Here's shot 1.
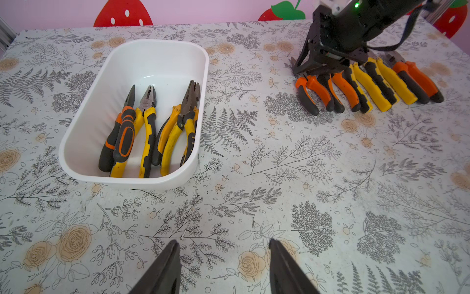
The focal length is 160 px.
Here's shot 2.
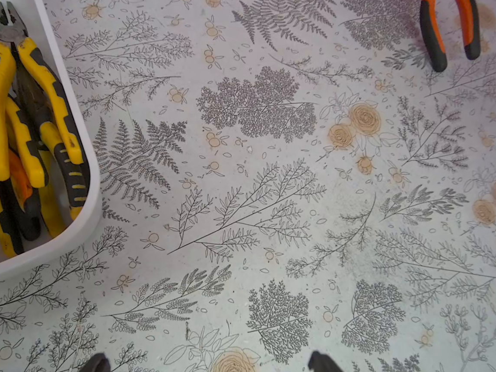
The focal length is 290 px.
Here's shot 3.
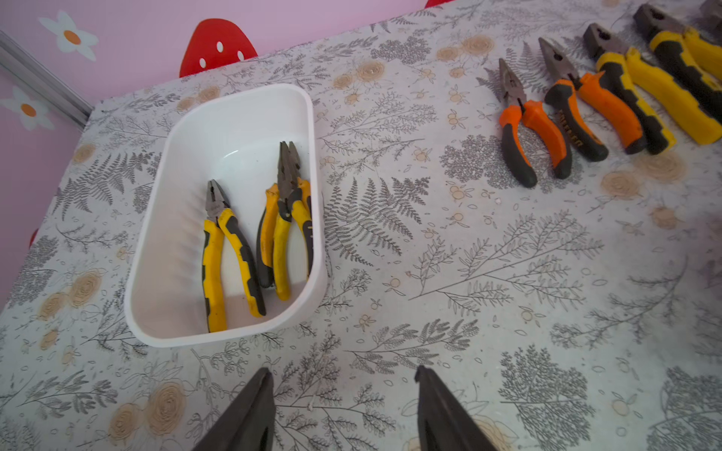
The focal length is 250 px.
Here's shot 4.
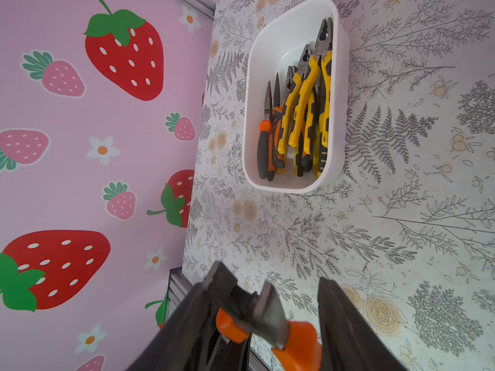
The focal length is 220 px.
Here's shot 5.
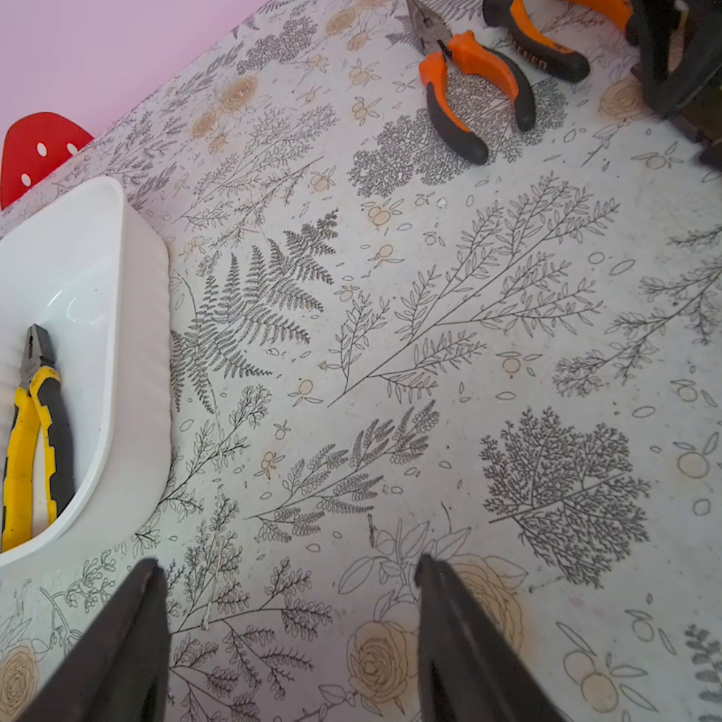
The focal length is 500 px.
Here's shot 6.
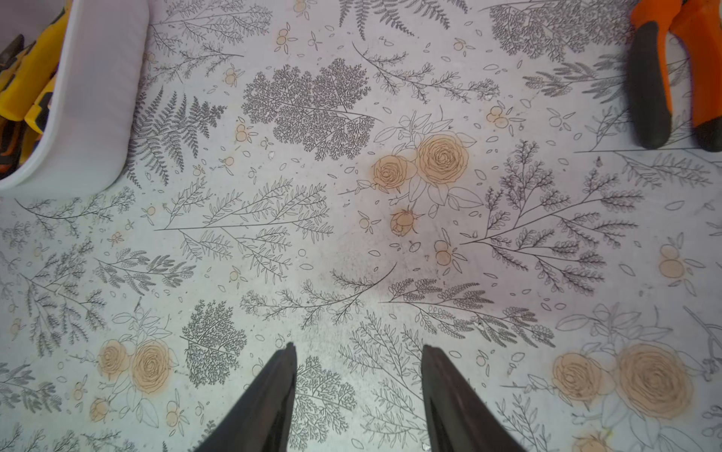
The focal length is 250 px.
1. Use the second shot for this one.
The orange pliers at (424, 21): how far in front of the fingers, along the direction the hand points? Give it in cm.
Roughly 33.3 centimeters.
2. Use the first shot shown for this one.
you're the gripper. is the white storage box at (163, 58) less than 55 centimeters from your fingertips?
Yes.
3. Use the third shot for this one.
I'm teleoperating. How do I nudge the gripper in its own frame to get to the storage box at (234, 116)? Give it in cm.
Left 13.6 centimeters, up 6.9 centimeters and forward 25.6 centimeters.
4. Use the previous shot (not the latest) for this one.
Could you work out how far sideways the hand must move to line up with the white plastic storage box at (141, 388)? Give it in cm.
Left 9.1 centimeters.
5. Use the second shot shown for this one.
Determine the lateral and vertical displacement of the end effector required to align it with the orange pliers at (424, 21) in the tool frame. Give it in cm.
Right 24.4 centimeters and up 10.9 centimeters.
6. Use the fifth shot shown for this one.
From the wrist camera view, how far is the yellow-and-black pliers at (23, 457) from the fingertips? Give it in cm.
Roughly 31.1 centimeters.
